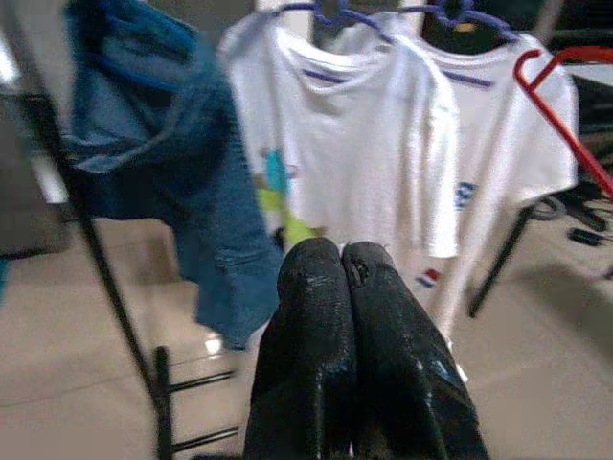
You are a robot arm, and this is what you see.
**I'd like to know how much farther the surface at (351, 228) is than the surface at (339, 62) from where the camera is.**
13.0cm.

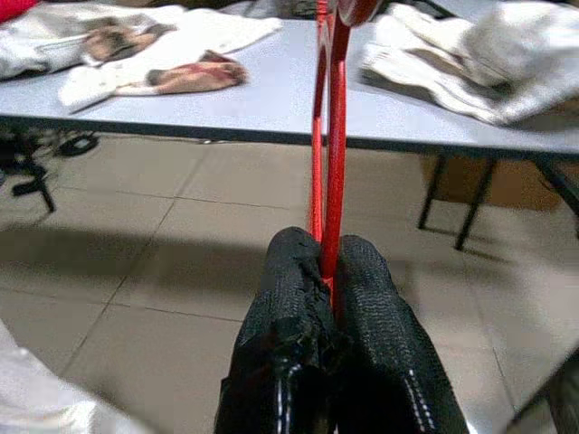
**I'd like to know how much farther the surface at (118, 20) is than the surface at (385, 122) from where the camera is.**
16.8cm.

